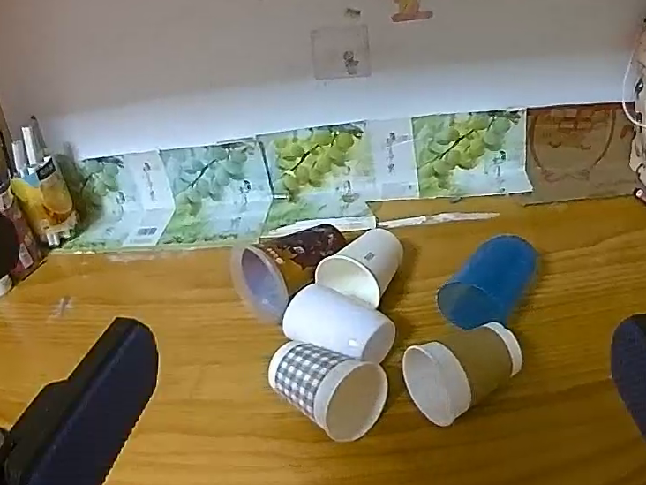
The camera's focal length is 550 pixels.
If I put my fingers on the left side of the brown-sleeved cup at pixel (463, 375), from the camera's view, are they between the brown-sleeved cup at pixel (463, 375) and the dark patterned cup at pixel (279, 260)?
yes

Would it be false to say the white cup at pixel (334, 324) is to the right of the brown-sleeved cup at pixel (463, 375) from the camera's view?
yes

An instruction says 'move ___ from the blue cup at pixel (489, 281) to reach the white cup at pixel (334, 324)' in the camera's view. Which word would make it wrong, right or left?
right

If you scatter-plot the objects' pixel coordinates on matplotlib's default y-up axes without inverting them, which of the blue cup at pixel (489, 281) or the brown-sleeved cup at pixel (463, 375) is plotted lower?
the blue cup

